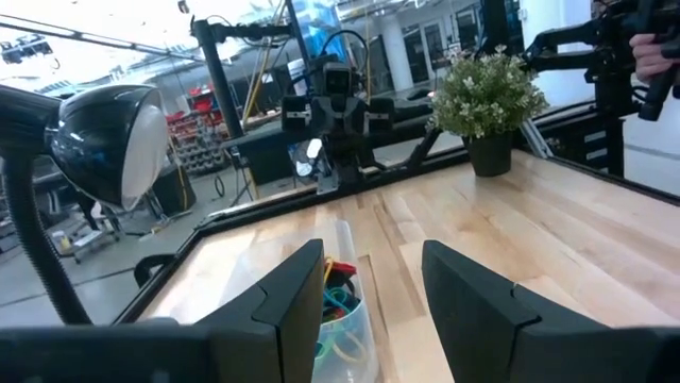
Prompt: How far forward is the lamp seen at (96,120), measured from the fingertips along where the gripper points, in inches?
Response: 7.8 in

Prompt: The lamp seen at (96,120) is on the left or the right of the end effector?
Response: left

